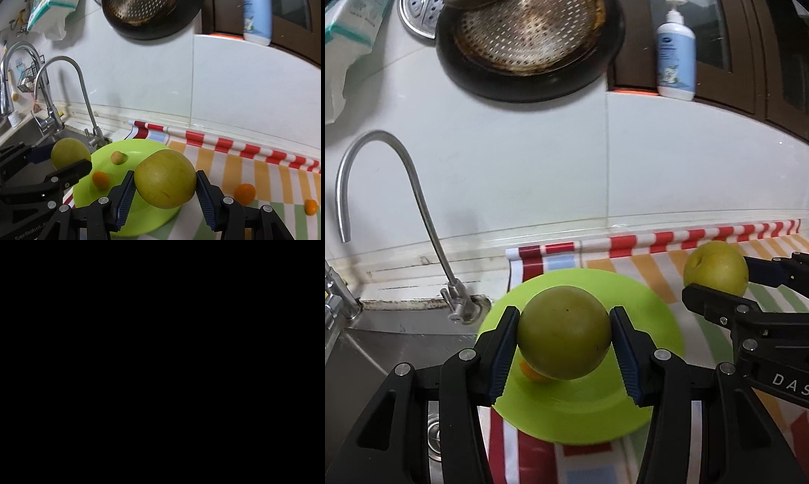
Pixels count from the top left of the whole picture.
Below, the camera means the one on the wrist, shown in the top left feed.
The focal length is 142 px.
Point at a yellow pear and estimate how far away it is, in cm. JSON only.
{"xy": [166, 179], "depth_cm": 9.4}
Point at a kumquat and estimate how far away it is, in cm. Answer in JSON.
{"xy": [100, 179], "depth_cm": 22.5}
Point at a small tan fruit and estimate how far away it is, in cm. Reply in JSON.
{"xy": [117, 157], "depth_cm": 27.7}
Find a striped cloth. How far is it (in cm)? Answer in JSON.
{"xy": [267, 179], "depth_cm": 23.6}
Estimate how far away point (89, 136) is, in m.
0.318
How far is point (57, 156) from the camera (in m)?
0.117
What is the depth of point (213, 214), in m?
0.067
